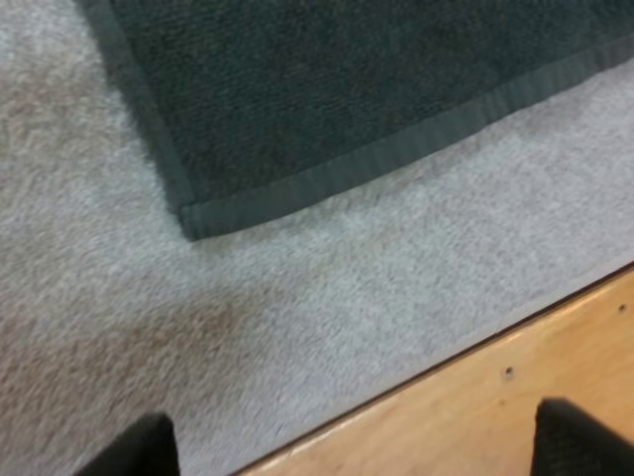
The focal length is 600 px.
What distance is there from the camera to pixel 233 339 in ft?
0.76

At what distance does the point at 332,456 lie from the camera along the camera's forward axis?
251mm

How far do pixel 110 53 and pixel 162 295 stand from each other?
8.4 centimetres

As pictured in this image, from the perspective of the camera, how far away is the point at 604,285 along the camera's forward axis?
0.30 m

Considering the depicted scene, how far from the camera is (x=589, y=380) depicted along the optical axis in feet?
0.98

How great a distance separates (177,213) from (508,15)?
0.517 feet

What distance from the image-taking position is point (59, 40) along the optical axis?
0.635ft

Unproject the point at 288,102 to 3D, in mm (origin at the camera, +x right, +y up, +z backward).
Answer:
(-15, 54, -224)

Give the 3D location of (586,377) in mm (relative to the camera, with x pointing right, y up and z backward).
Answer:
(126, -63, -298)

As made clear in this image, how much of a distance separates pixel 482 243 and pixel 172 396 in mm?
144

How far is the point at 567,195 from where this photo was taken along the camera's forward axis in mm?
279

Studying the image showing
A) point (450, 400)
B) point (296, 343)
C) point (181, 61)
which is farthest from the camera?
point (450, 400)

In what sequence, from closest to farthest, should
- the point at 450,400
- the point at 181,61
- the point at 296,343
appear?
1. the point at 181,61
2. the point at 296,343
3. the point at 450,400

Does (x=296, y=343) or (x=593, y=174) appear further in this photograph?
(x=593, y=174)

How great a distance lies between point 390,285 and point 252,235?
6.4 cm

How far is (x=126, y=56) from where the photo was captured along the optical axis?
201mm

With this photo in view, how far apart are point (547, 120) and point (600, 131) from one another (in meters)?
0.03

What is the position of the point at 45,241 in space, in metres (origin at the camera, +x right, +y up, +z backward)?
(-0.094, 0.002, -0.201)

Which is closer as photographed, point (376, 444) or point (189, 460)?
point (189, 460)

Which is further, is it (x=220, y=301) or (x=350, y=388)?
(x=350, y=388)

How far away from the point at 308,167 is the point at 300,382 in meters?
0.09

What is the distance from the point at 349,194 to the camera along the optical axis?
23.9 cm

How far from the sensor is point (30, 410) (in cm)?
20.8
